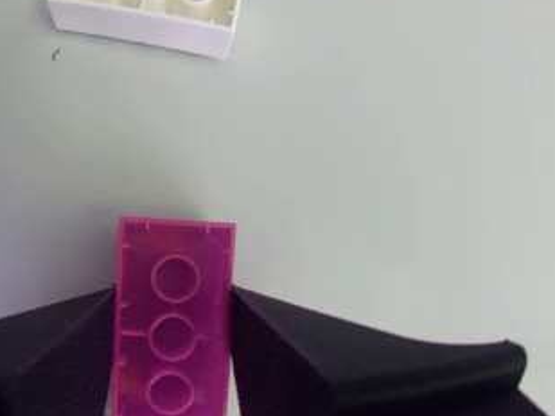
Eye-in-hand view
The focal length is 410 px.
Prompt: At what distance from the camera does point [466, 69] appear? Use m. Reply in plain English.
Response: Roughly 0.177 m.

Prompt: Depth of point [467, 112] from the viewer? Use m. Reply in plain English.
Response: It's roughly 0.172 m from the lens.

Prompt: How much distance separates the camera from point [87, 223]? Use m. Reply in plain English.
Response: 0.119 m or so.

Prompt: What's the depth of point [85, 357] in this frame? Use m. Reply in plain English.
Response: Roughly 0.072 m from the viewpoint.

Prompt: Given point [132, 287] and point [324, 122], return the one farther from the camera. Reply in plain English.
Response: I'd go with point [324, 122].

